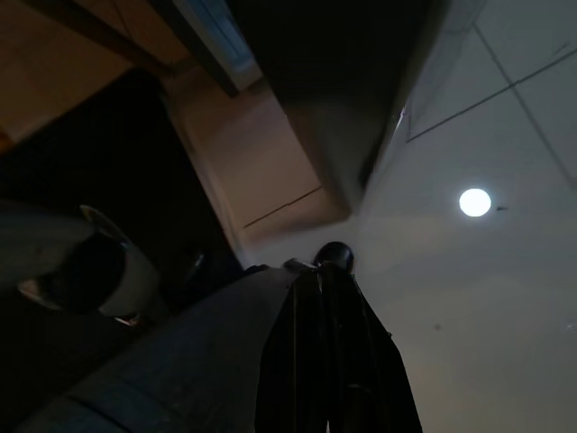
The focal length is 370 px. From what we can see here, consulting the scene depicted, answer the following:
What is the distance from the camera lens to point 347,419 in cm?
6.6

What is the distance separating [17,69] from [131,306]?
0.71m

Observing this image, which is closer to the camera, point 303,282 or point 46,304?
point 303,282

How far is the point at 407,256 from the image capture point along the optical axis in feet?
2.05

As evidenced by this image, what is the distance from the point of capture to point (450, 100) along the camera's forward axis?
0.65 m

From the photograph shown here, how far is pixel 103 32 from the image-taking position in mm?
603

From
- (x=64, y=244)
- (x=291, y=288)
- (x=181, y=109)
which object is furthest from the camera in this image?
(x=181, y=109)

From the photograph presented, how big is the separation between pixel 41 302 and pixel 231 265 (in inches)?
13.74

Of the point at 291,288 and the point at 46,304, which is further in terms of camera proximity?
the point at 46,304

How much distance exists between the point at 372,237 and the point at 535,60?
416 mm

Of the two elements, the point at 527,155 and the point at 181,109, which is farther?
the point at 181,109

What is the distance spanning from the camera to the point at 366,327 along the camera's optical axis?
0.08 m

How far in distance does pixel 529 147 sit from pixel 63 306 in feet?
2.33

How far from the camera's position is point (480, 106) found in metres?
0.64

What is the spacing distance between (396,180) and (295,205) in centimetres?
18.5

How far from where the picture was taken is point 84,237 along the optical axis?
36.7 centimetres

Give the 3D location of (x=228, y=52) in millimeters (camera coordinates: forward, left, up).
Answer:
(559, 92, 244)

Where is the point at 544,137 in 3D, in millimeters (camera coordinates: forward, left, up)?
(614, -431, 126)

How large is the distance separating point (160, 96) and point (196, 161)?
160mm

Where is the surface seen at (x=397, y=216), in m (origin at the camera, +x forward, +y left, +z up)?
(0.637, -0.189, -0.007)

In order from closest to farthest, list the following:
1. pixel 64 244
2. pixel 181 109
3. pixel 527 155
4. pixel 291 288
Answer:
pixel 291 288 < pixel 64 244 < pixel 527 155 < pixel 181 109

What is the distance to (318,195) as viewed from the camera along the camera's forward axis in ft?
2.19

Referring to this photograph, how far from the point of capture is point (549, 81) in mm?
623
